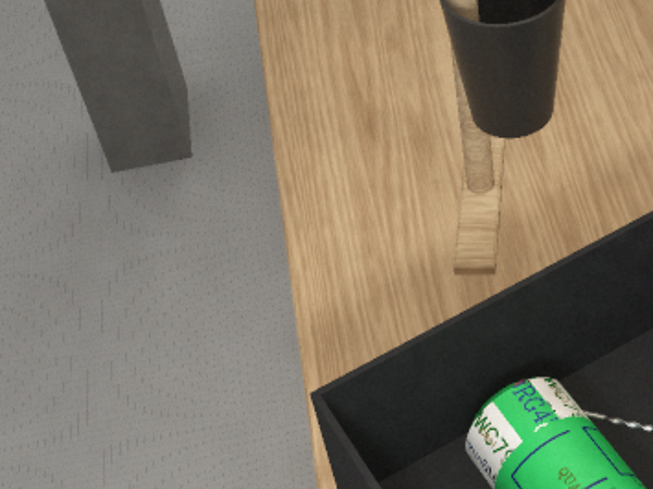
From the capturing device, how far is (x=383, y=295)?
3.231 ft

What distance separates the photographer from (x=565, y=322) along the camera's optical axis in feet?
2.842

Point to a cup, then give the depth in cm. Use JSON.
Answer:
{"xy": [508, 54], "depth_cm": 87.1}

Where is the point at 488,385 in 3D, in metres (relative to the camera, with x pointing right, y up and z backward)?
(0.103, -0.090, -0.870)

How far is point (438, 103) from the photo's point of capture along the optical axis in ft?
3.626

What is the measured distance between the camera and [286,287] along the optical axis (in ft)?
6.746

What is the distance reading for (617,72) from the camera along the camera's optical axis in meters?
1.097

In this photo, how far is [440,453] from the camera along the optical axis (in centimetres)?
88.8

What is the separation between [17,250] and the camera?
2.192 m

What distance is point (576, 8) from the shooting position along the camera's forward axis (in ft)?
3.795
